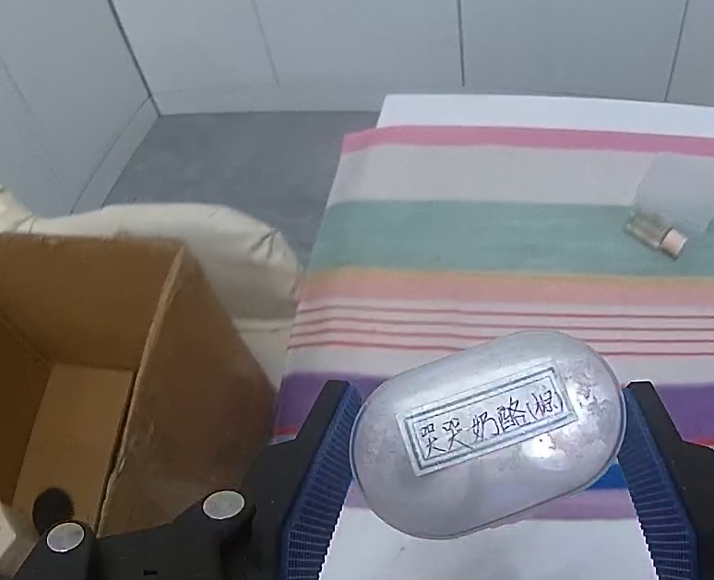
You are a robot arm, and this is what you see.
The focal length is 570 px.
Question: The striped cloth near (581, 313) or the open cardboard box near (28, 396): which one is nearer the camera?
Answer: the striped cloth

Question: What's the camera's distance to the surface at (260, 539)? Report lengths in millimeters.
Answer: 80 mm

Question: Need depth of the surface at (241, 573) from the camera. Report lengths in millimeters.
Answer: 75 mm

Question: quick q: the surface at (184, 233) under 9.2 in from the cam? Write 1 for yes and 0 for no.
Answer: 0

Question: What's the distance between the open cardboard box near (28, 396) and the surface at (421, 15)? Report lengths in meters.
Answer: 1.008 m

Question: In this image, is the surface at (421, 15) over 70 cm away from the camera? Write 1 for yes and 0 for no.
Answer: 1

